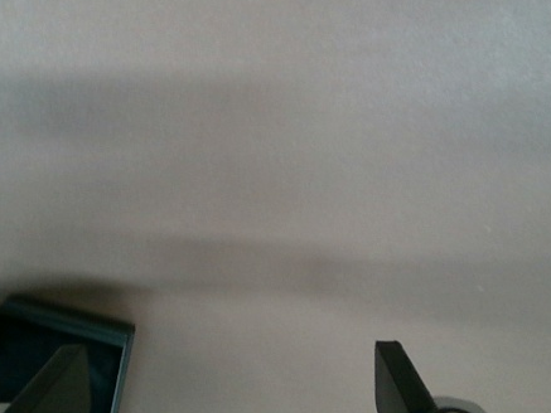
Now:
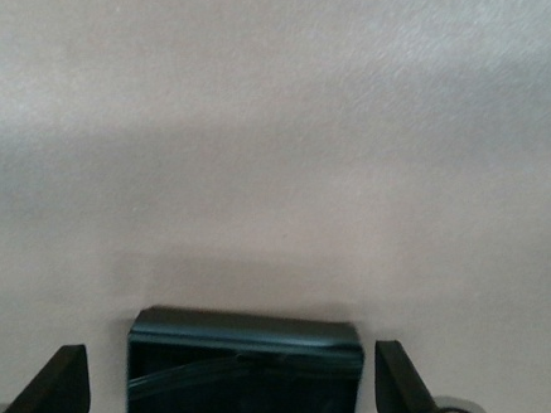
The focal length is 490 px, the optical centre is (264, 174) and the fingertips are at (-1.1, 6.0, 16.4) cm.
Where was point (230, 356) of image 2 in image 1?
[53, 331]
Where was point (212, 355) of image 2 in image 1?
[43, 328]
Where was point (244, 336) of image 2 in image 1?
[62, 319]
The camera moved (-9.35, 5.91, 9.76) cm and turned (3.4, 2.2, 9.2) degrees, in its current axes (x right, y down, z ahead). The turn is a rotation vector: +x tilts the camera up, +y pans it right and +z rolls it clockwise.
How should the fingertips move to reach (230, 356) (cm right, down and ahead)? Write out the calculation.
Match in image 1: (53, 331)
Lens distortion: small
Corrected for the turn = (53, 331) rotated by (-3.4, -2.2, -9.2) degrees = (57, 401)
Parallax in x = 57 − 230 = -173 px
Pixels from centre = 57 − 264 = -207 px
Depth = (focal length × move right − pixels from centre × move ahead) / parallax = (490 × (-9.35) − (-207) × 9.76) / (-173) = (-4581.5 − (-2020.32)) / (-173) = -2561.18 / (-173) = 14.8 cm
Right of the camera = (x − centre x) × depth / focal length = (230 − 264) × 14.8 / 490 = -1.0 cm
Down from the camera = (y − centre y) × depth / focal length = (356 − 174) × 14.8 / 490 = 5.5 cm
Offset = (right, down, depth) − fingertips = (-1.0, 5.5, 14.8) − (-1.1, 6.0, 16.4) = (0.1, -0.5, -1.6) cm
Between the fingers? yes
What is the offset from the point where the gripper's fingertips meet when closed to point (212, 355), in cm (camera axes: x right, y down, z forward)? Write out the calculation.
Match in image 1: (43, 328)
Lens distortion: small
Corrected for the turn = (43, 328) rotated by (-3.4, -2.2, -9.2) degrees = (46, 400)
Parallax in x = 46 − 212 = -166 px
Pixels from centre = 46 − 264 = -218 px
Depth = (focal length × move right − pixels from centre × move ahead) / parallax = (490 × (-9.35) − (-218) × 9.76) / (-166) = (-4581.5 − (-2127.68)) / (-166) = -2453.82 / (-166) = 14.8 cm
Right of the camera = (x − centre x) × depth / focal length = (212 − 264) × 14.8 / 490 = -1.6 cm
Down from the camera = (y − centre y) × depth / focal length = (355 − 174) × 14.8 / 490 = 5.5 cm
Offset = (right, down, depth) − fingertips = (-1.6, 5.5, 14.8) − (-1.1, 6.0, 16.4) = (-0.5, -0.5, -1.6) cm
Between the fingers? yes
